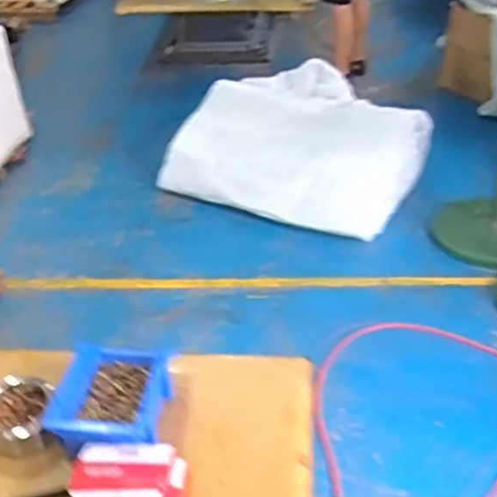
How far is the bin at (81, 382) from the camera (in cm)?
89.7
